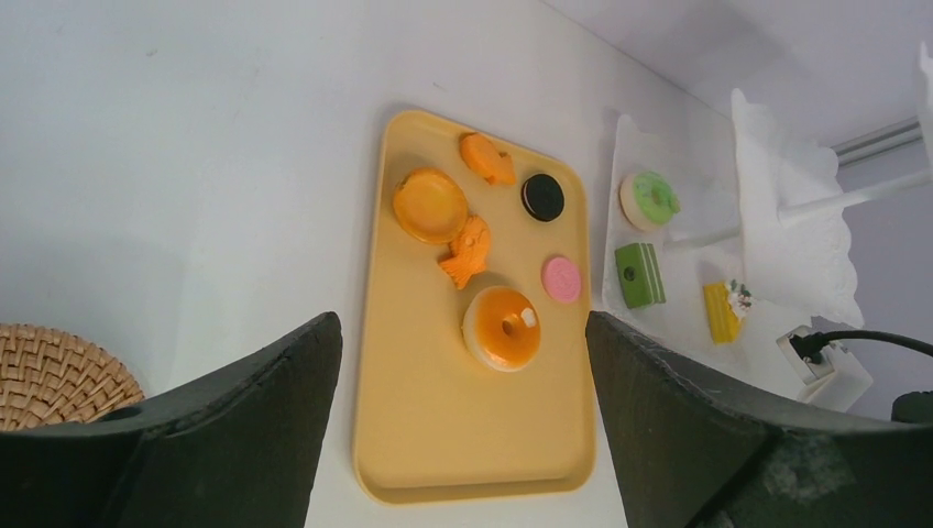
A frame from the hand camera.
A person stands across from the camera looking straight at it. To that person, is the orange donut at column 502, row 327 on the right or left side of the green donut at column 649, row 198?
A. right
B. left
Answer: A.
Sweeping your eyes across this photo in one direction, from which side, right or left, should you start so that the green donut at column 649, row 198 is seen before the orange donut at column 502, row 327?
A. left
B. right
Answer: B.
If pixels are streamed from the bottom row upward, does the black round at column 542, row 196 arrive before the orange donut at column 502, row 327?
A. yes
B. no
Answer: B.
